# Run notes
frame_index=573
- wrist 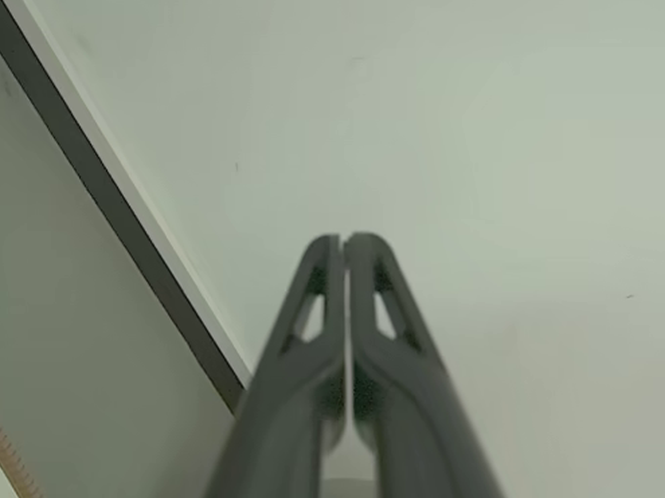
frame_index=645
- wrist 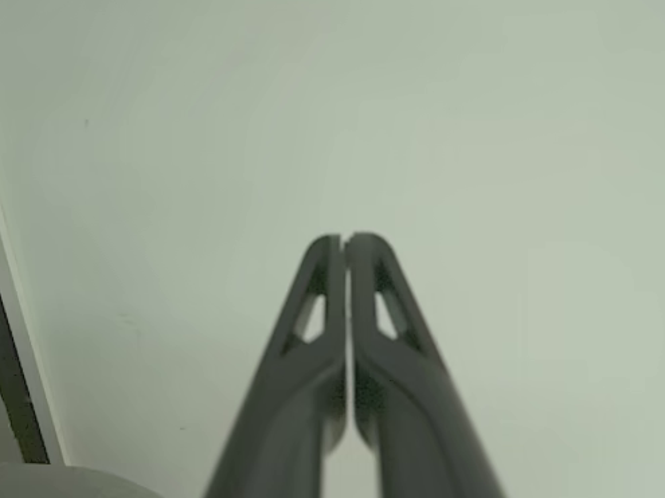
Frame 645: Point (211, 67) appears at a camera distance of 682 millimetres.
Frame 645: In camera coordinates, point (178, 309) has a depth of 847 millimetres.
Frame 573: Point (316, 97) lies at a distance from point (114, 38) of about 232 millimetres.
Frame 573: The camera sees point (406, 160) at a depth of 747 millimetres.
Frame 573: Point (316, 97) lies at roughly 719 millimetres from the camera.
